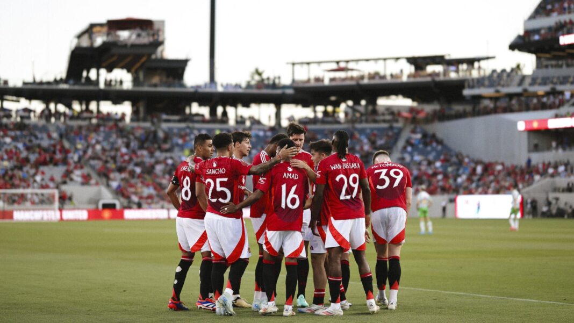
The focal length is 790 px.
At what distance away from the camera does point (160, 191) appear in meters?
62.6

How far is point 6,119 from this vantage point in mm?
70312

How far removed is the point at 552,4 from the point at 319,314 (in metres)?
70.6

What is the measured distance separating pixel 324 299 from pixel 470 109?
63225 mm

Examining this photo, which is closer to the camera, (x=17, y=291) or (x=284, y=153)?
(x=284, y=153)

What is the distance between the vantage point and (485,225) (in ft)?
142

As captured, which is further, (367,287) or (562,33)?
(562,33)

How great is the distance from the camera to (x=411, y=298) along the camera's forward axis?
13.1 metres

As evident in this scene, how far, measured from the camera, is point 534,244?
27.2 meters

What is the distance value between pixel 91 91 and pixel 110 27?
7.32m

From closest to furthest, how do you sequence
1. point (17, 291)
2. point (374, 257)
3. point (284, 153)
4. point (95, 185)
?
point (284, 153), point (17, 291), point (374, 257), point (95, 185)

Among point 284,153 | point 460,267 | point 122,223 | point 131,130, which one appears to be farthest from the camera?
point 131,130

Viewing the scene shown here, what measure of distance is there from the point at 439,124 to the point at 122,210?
32.0 meters

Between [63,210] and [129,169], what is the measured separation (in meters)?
10.8

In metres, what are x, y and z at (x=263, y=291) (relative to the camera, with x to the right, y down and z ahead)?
(-0.36, 1.95, 11.77)

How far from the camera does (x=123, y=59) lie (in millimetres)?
78938

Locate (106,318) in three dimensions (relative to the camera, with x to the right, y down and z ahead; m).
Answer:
(-2.45, 2.12, 10.64)

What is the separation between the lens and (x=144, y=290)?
46.8ft

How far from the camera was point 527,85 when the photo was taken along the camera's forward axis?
225 feet

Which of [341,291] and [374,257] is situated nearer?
[341,291]

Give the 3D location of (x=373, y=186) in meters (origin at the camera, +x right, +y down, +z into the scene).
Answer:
(1.34, 0.38, 12.23)

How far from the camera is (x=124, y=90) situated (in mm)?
77938

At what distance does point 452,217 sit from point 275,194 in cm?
4947
